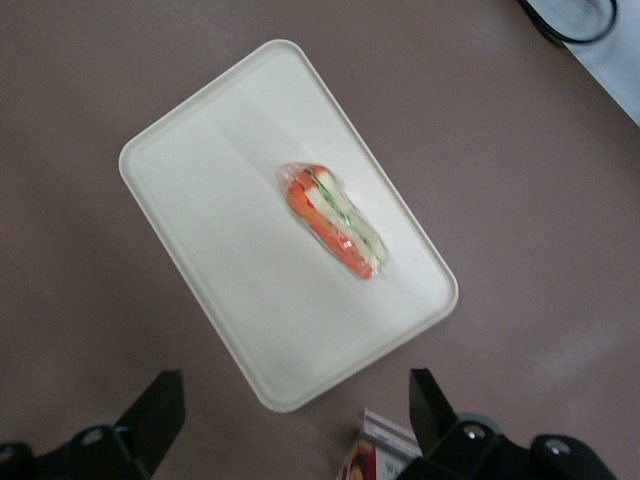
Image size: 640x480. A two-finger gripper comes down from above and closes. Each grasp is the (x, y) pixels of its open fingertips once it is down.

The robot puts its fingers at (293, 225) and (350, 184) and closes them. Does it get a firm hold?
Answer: Yes

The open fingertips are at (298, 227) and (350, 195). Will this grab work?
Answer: Yes

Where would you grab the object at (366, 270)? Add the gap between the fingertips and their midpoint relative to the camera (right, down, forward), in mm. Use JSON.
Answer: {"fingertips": [[289, 235], [361, 187]], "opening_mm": 85, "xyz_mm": [1, -29, 386]}

